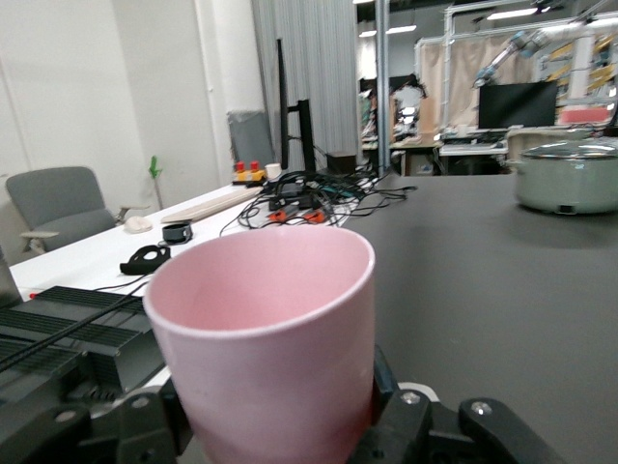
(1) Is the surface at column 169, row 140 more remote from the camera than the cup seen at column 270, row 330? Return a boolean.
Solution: True
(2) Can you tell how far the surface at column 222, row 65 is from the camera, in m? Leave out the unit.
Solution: 2.323
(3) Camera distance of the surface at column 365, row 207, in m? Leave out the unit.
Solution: 1.122
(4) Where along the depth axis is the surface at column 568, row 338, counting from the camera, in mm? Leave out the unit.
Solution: 433
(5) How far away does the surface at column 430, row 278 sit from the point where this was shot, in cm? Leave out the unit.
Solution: 61.8
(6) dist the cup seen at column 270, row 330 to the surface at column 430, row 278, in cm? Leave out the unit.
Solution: 58.0
